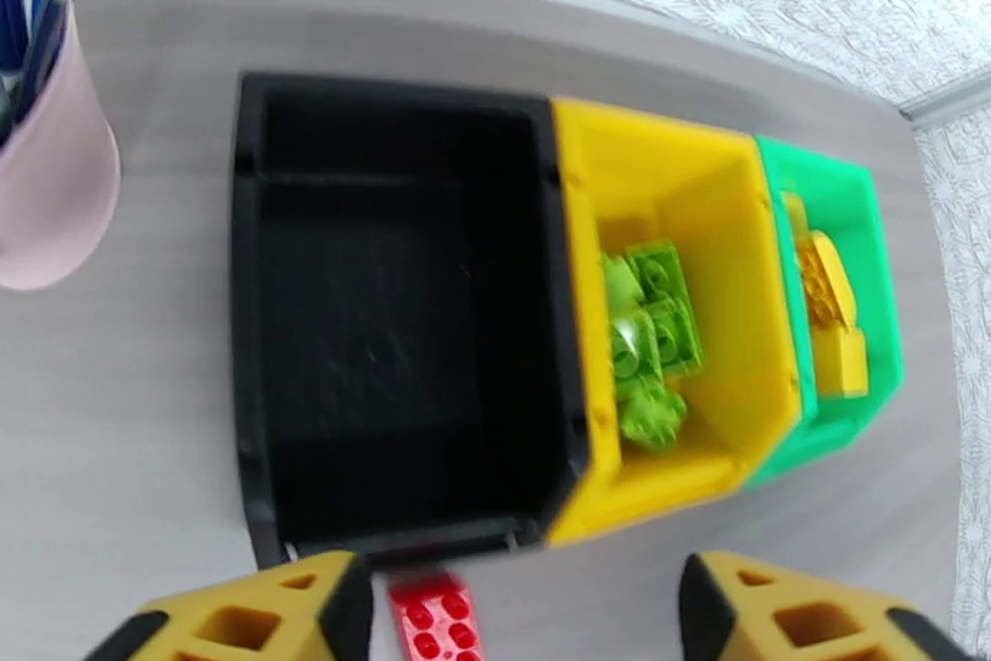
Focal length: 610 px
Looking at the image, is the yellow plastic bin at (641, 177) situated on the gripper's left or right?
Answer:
Right.
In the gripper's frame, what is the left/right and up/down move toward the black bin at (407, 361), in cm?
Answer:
4.4 cm to the left / 6.0 cm down.
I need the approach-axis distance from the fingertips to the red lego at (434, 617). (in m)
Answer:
0.086 m.
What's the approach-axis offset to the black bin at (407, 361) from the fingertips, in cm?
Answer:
16.3 cm.
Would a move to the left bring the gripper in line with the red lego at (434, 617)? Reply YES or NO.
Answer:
YES.
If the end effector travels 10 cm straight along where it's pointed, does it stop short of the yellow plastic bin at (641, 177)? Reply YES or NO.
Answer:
YES.
